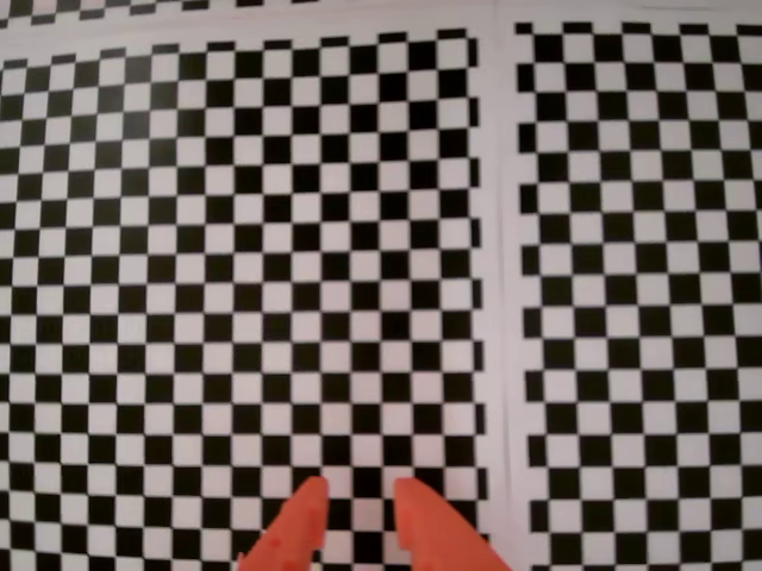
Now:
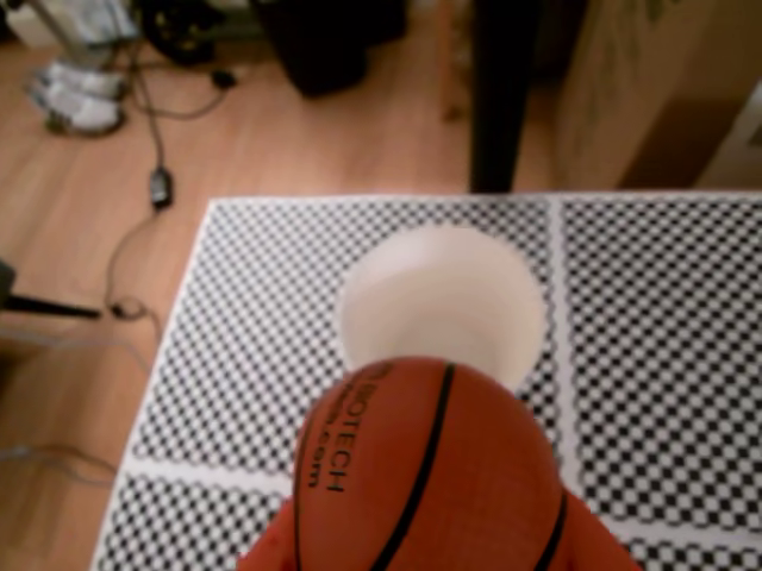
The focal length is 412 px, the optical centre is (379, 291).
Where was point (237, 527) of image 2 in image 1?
out of view
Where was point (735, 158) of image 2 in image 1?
out of view
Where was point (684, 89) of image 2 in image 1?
out of view
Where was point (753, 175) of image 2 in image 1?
out of view
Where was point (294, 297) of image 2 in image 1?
out of view
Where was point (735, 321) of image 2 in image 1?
out of view
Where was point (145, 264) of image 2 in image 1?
out of view
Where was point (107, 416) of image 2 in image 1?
out of view
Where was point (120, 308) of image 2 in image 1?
out of view
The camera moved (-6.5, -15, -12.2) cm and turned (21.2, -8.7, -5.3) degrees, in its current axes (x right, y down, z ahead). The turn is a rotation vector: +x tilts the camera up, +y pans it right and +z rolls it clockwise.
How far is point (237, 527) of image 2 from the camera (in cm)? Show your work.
In image 1: out of view, so can't triangulate
Estimated depth ~ 24.8 cm
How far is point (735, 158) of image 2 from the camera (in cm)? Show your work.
In image 1: out of view, so can't triangulate
Estimated depth ~ 41.1 cm
